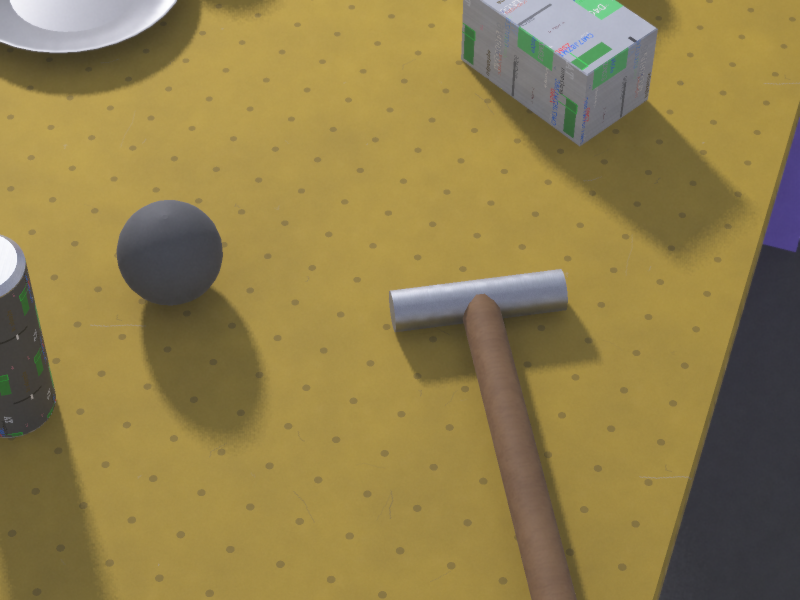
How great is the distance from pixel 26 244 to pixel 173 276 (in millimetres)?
133

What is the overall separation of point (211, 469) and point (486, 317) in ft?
0.636

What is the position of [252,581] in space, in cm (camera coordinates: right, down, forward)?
(-8.4, 16.1, 107.7)

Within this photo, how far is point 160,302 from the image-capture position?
1.183 m

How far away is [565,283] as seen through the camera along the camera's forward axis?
1188 millimetres

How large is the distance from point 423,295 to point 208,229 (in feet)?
0.460

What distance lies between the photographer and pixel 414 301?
1178mm

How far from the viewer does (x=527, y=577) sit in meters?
1.062

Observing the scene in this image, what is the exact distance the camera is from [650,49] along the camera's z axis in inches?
50.78

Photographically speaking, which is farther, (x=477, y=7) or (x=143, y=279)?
(x=477, y=7)

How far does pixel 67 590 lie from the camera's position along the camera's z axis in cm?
107.3

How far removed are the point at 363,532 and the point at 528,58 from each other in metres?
0.373

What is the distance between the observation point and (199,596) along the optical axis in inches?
42.16

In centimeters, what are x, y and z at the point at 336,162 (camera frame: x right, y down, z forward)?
(-4.3, -9.4, 129.1)

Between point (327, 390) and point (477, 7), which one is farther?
point (477, 7)

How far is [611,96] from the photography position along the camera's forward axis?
4.233 feet

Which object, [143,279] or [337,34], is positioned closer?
[143,279]
